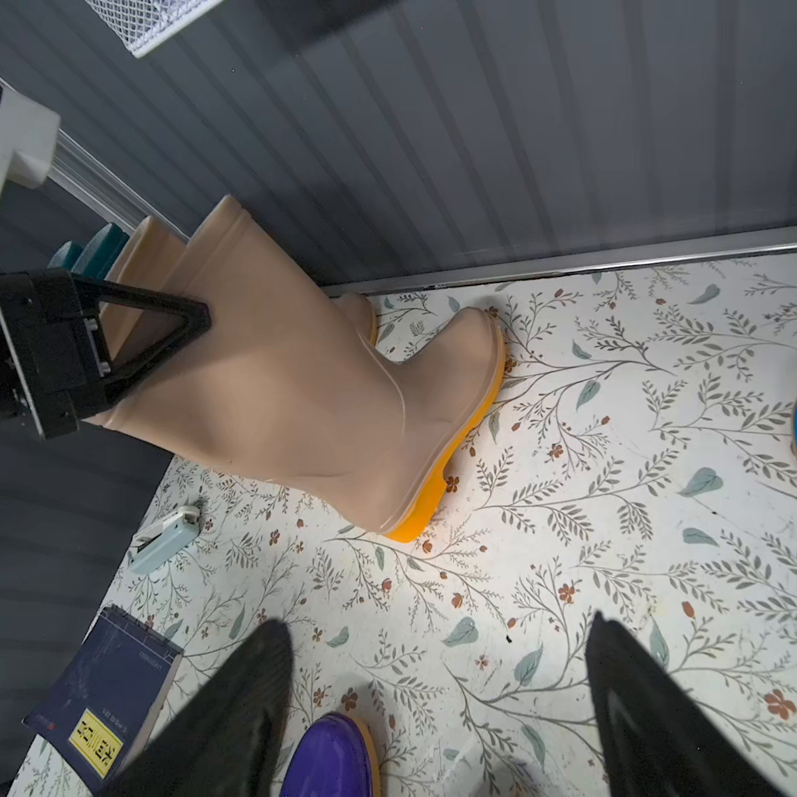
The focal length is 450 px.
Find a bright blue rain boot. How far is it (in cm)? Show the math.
Pixel: (333, 768)
Edge pixels: (293, 755), (375, 755)
Span in pixels = 375 - 293 = 82 px
Real span ≈ 6.7 cm
Depth = focal length * real span / span in pixels = 450 * 6.7 / 82 = 36.8 cm
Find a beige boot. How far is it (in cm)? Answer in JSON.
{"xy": [280, 402], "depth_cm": 30.1}
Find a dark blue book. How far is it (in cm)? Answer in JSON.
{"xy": [94, 718], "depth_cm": 51.4}
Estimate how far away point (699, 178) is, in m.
0.406
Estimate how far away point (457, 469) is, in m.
0.452
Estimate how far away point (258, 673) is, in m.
0.079
